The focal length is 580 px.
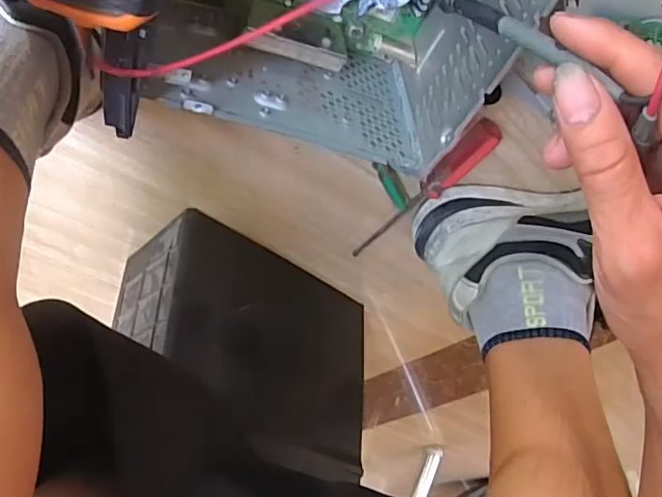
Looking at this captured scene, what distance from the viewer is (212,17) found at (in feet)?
1.011

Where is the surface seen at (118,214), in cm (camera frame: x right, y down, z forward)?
(-19.1, -3.3, 49.6)

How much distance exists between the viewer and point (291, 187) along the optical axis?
468mm

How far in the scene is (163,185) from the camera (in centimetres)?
46.8

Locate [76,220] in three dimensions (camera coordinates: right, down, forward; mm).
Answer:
(-231, -29, 490)

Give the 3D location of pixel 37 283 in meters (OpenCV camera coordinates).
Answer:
(-0.330, 0.035, 0.588)

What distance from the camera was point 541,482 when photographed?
272 mm

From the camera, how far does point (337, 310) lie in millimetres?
579

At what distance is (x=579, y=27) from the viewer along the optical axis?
176mm

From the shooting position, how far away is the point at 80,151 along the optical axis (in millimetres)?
426

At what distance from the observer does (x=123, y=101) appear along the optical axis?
246 mm

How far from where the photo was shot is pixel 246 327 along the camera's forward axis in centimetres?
49.1
